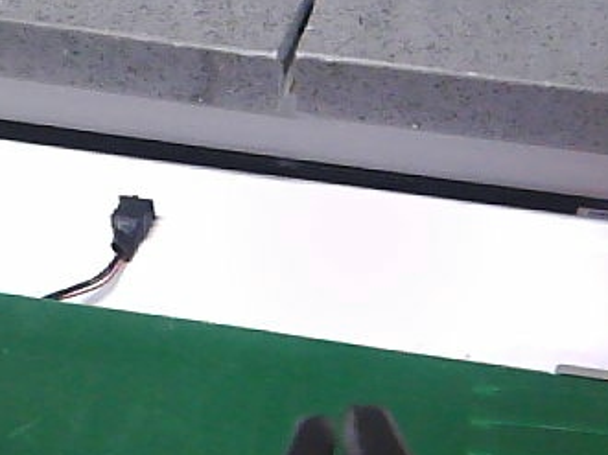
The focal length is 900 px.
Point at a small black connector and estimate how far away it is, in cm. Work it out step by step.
Location: (131, 220)
Edges: (116, 252), (142, 199)
Span in pixels = √((142 - 116)² + (252 - 199)²) = 59 px
Physical span ≈ 3.5 cm
Distance from the camera = focal length · physical span / span in pixels = 900 · 3.5 / 59 = 53.4 cm
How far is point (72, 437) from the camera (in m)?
0.348
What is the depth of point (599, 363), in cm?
46.1
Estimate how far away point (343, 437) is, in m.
0.107
